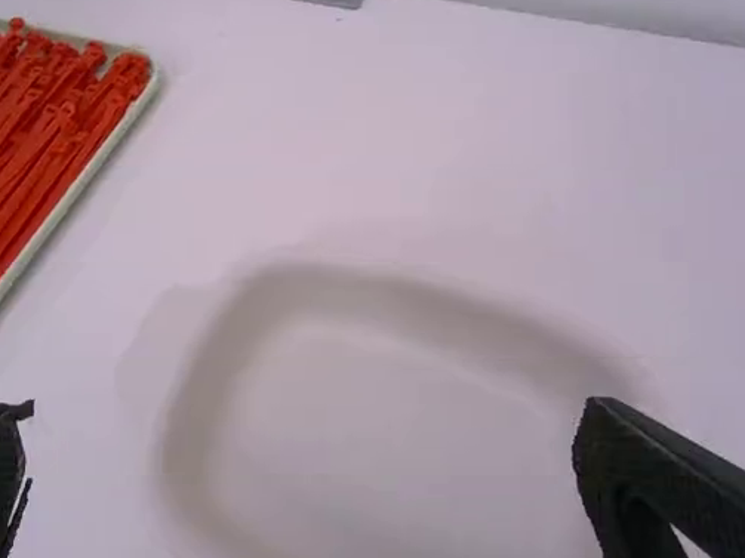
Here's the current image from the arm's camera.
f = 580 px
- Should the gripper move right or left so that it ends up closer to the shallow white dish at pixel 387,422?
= right
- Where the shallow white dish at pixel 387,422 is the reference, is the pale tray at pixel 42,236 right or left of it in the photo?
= left
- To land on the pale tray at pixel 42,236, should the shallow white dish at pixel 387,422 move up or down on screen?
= up
